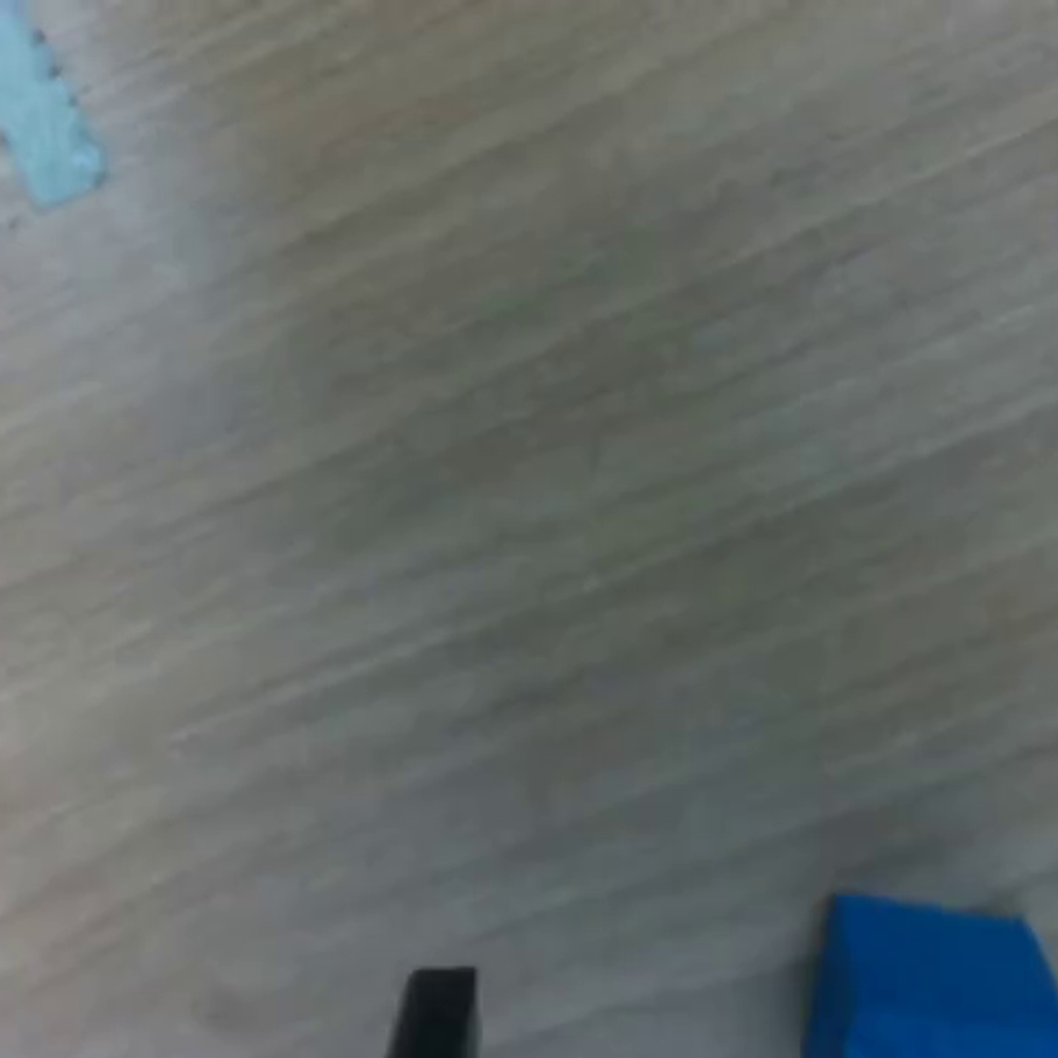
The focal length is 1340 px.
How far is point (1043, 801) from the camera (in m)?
0.170
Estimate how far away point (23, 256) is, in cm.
16.7
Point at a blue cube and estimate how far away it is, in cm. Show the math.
Position in the image: (920, 981)
Edge pixels: (818, 976), (1052, 976)
Size in the image = 1052 − 818 = 234 px
True size ≈ 2.8 cm
Distance = focal length × true size / size in the image = 1340 × 2.8 / 234 = 16.0 cm
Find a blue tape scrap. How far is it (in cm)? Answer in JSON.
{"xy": [7, 60], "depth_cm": 16.2}
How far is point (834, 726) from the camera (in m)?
0.170
